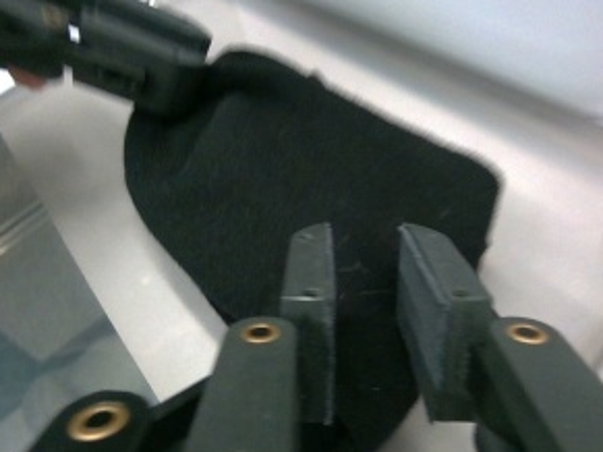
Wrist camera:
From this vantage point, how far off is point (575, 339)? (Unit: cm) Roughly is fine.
12 cm

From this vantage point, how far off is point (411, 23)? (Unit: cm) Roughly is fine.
20 cm

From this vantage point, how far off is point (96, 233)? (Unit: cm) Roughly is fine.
19 cm

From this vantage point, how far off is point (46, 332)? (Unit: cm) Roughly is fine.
17 cm

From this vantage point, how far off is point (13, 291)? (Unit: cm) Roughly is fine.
19 cm

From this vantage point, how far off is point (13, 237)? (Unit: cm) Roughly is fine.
20 cm

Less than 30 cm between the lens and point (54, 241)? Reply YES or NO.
YES

